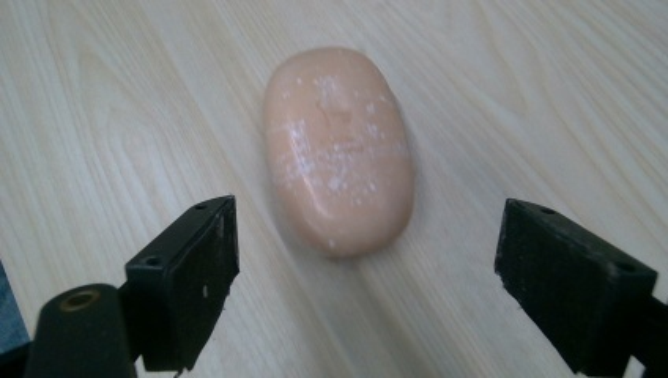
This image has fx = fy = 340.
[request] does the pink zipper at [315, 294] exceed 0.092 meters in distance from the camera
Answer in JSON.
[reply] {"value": null}
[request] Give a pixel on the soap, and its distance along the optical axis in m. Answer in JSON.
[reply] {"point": [339, 148], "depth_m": 0.133}
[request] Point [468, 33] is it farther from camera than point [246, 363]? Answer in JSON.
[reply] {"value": true}
